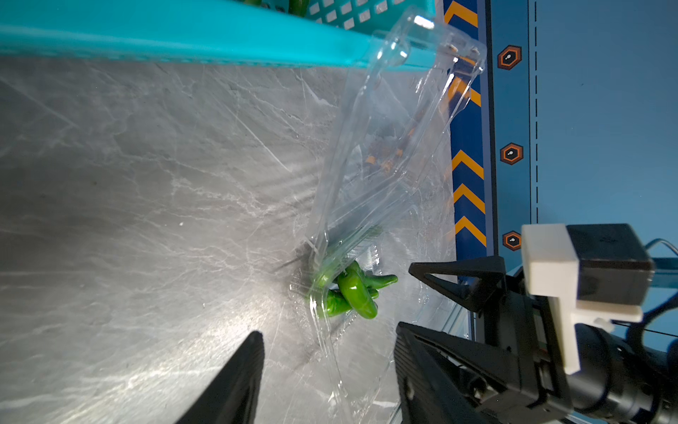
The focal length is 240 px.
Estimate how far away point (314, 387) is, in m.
0.231
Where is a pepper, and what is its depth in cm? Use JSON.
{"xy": [349, 281], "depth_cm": 22.8}
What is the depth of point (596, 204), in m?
0.476
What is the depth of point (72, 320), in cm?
11.2
